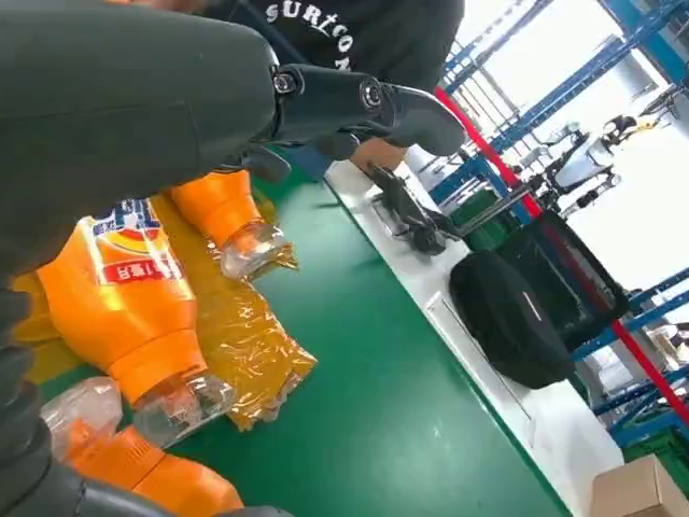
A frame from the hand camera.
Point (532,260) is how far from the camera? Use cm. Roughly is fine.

152 cm.

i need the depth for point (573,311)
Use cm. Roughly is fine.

The camera is 148 cm from point (573,311).

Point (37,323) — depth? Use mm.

277 mm, roughly.

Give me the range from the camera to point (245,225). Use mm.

401 mm, roughly.

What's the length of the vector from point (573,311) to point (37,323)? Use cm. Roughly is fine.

They're about 152 cm apart.

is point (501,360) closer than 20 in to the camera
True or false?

false

